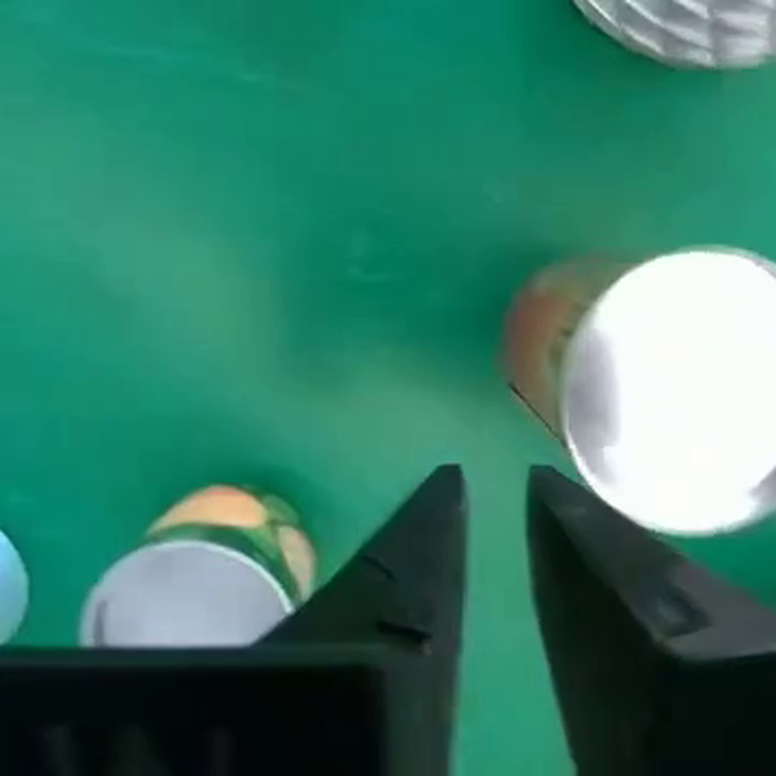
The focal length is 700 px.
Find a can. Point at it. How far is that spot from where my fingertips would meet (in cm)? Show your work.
Where the fingertips would meet: pixel (517, 501), depth ~ 10.9 cm
Can: pixel (675, 354), depth ~ 16.9 cm
Ahead = object depth - fingertip depth = 16.9 - 10.9 = 6.0 cm
Right of the fingertips ~ 4.4 cm
Down from the fingertips ~ -2.5 cm
Total distance = sqrt(ahead**2 + right**2 + down**2) = sqrt(6.0**2 + 4.4**2 + (-2.5)**2) = 7.8 cm
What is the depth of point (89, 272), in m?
0.262
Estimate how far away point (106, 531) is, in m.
0.276
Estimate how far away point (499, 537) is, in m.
0.280
